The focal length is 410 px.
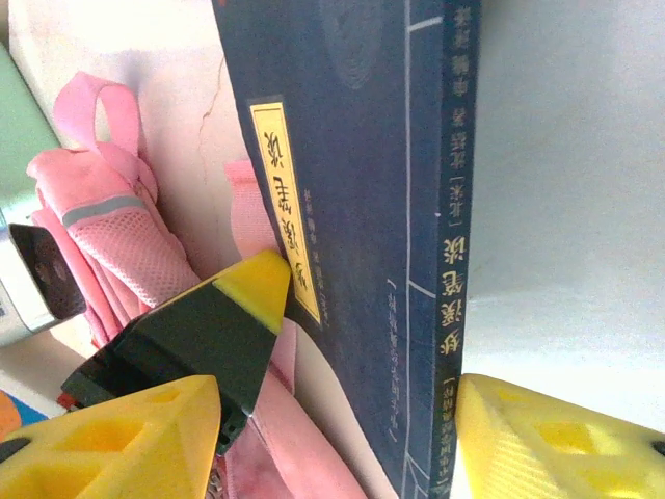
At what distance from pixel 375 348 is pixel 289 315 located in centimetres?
10.9

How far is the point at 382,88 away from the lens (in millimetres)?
81

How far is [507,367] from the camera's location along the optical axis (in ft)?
0.461

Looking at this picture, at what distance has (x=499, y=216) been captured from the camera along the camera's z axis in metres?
0.122

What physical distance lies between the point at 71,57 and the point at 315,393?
1.076 ft

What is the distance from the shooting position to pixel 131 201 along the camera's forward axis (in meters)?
0.255

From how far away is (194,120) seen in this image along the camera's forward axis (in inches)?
8.94

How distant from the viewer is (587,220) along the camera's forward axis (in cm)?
10.5

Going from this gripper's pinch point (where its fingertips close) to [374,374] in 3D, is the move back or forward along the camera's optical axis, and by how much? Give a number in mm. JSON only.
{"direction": "forward", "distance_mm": 36}

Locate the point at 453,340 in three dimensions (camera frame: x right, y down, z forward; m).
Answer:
(0.026, 0.020, 0.088)

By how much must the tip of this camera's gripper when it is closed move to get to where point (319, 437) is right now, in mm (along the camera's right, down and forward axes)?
(-8, 77, 146)

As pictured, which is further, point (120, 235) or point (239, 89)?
point (120, 235)

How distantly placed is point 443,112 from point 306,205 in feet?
0.272

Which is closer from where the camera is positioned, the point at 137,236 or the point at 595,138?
the point at 595,138

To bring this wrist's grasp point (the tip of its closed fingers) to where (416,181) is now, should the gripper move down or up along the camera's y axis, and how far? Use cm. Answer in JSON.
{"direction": "up", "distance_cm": 4.7}

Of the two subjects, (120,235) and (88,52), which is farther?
(88,52)

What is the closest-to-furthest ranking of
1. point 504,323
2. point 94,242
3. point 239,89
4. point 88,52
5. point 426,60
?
point 426,60
point 504,323
point 239,89
point 94,242
point 88,52

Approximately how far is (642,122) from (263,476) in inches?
9.46

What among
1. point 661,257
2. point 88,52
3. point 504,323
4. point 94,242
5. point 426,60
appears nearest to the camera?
point 426,60

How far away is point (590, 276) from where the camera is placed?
11.0cm

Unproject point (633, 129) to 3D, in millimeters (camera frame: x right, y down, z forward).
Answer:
(69, -27, 91)

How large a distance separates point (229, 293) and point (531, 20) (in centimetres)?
13.4

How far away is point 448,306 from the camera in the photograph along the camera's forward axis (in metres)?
0.084

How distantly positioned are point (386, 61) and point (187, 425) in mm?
79

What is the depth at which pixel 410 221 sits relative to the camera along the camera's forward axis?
84 millimetres

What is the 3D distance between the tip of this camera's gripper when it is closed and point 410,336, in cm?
2.2

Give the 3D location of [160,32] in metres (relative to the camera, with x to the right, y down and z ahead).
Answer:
(-0.092, -0.117, 0.218)
